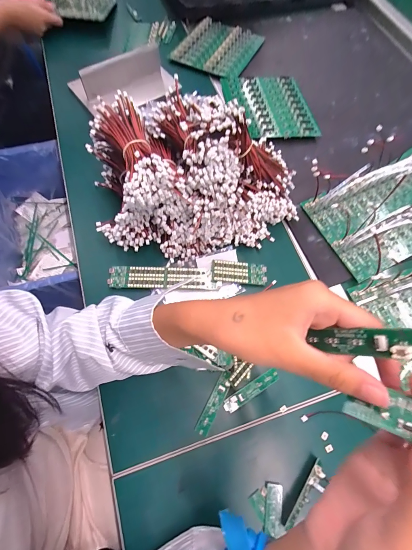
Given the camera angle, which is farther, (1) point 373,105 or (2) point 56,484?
(1) point 373,105

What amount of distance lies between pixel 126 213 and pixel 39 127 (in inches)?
25.50

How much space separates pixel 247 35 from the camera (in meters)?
0.659

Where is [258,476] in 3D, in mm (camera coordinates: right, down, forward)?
(65, 250, 339)

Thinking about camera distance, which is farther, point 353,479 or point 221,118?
point 221,118

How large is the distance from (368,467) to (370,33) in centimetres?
98.3

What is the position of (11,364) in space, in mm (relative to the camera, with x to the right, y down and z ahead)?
(-174, 79, 244)

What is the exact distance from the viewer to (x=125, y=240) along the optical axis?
0.425 metres

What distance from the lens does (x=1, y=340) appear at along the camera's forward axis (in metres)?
0.252

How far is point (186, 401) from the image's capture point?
361 mm

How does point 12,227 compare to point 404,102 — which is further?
point 12,227

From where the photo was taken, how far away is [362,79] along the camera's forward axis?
0.630 meters

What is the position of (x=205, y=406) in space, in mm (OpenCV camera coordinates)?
(0, 172, 359)

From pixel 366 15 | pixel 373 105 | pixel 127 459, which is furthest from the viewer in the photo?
pixel 366 15

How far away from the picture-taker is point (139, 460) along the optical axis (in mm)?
334

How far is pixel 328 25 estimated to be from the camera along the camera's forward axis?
2.309 feet

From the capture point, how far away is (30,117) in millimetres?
768

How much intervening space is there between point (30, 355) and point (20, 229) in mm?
682

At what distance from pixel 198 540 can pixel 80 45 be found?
3.023 feet

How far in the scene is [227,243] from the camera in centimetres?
43.3

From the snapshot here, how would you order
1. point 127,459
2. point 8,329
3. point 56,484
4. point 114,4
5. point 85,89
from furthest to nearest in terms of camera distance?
point 114,4, point 85,89, point 56,484, point 127,459, point 8,329

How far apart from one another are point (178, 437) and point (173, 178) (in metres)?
0.327

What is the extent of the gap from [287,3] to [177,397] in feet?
3.138
